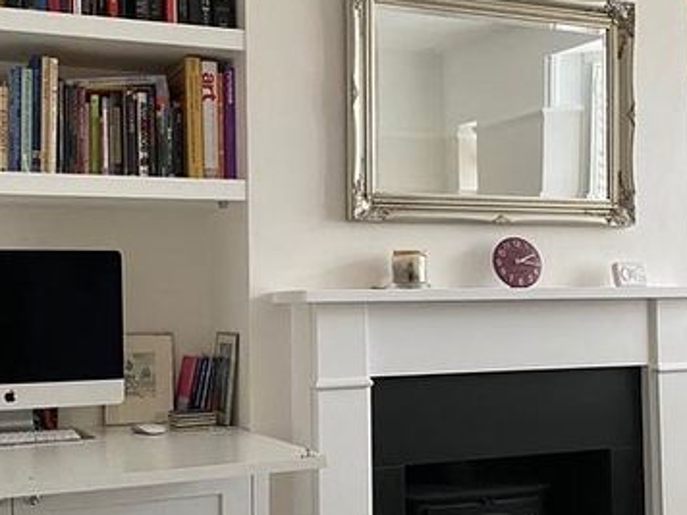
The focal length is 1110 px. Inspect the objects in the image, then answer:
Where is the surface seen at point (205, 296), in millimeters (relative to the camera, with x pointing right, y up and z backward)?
(-395, -112, -3196)

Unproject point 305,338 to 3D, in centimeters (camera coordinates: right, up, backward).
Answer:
(-10, -21, -288)

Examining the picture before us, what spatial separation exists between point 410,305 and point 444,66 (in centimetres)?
70

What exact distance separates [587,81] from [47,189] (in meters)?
1.62

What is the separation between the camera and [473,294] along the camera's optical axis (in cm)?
294

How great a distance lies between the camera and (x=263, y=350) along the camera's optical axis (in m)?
2.93

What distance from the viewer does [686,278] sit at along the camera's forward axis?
3.45 metres

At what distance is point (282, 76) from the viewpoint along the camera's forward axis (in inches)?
118

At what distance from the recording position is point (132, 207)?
3115 mm

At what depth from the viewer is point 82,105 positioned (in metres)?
2.89

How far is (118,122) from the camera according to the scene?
2926 mm

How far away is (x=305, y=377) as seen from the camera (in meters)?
2.87

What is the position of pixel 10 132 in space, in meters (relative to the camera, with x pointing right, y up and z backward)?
(-0.83, 0.31, -2.81)

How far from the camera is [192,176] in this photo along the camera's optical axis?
2930mm

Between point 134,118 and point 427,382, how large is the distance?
3.45 ft

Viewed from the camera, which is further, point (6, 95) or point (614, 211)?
point (614, 211)

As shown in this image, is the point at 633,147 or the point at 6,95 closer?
the point at 6,95

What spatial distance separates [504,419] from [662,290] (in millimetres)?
619

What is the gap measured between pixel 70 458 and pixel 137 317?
2.27ft

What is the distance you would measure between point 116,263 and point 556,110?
1361 millimetres

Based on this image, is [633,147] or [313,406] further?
[633,147]
